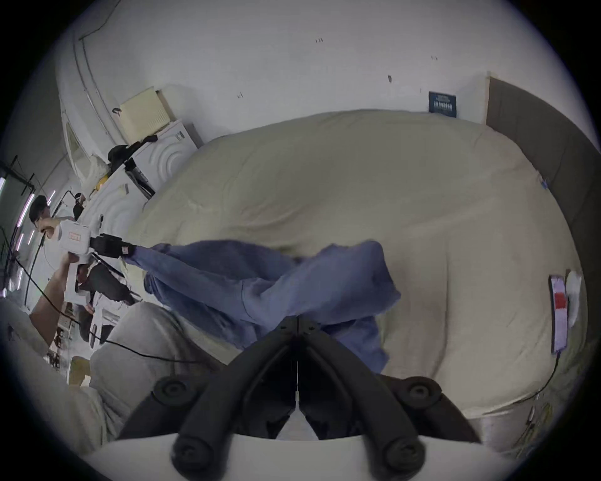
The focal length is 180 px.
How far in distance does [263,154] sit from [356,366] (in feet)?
2.378

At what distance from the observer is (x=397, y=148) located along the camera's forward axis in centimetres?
43.2

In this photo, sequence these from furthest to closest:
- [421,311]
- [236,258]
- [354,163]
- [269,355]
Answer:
1. [354,163]
2. [236,258]
3. [421,311]
4. [269,355]

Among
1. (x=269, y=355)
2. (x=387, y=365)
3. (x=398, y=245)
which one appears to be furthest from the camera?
(x=398, y=245)

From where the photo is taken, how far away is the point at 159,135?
92.9 cm

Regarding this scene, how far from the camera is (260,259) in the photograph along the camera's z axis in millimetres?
300

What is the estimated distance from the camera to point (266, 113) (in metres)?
1.019

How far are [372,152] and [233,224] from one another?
43.2cm

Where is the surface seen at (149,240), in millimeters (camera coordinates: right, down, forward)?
(-608, -3, 544)

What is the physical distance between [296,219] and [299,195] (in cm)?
7.8

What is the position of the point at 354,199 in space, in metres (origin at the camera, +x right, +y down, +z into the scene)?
(0.113, -0.085, 0.354)

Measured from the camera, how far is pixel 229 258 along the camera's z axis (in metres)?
0.307

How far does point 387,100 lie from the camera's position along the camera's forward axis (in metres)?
0.714

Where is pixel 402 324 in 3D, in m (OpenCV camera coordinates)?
(0.138, 0.113, 0.197)

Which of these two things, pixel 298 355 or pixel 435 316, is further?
pixel 435 316

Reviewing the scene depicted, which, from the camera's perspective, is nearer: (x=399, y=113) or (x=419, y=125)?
(x=419, y=125)

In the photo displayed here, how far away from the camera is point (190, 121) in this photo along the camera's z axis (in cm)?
120.6

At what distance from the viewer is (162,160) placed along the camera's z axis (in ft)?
3.341

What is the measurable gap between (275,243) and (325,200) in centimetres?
14.2

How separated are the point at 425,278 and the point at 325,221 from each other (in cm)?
20.7

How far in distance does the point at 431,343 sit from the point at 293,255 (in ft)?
0.860

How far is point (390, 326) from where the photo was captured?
20.2cm

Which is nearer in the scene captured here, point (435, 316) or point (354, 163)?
point (435, 316)
